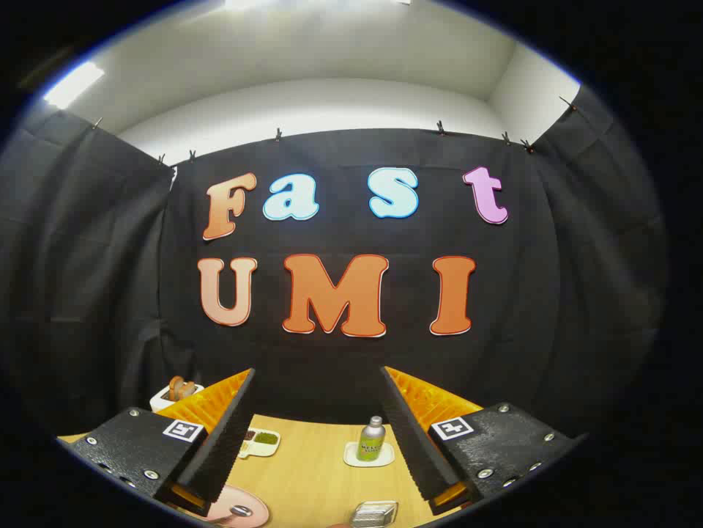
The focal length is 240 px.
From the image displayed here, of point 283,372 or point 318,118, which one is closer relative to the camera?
point 283,372

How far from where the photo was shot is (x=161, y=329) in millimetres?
793

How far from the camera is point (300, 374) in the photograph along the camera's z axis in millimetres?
766

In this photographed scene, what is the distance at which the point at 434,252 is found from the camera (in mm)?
785

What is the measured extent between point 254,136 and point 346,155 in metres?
0.646

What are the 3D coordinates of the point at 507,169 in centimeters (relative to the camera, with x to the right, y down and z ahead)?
(69.1, -46.7, 79.8)

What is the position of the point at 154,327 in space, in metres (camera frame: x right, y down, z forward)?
(-0.865, 0.320, 0.767)

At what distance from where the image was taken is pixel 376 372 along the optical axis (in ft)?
2.441

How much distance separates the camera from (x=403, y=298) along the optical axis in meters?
0.773

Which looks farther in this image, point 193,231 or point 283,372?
point 193,231

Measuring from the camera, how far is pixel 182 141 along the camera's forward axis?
1.150m

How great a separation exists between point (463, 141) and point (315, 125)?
77.0cm

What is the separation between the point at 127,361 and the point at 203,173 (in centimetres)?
109.4

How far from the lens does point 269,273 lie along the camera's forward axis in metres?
0.828

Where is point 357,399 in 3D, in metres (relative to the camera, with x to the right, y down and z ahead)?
(0.039, 0.551, 0.732)

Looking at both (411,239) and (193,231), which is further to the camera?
(193,231)

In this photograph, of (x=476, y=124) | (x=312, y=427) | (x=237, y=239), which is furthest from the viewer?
(x=476, y=124)

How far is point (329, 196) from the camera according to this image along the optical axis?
84.4cm

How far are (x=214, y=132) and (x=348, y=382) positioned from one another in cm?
173.4

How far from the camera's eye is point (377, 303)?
0.775 m

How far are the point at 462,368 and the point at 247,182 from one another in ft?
3.885

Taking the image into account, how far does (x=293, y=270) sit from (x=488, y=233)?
2.394 feet

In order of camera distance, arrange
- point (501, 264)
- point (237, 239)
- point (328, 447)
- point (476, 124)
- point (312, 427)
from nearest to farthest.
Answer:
point (328, 447) < point (312, 427) < point (501, 264) < point (237, 239) < point (476, 124)
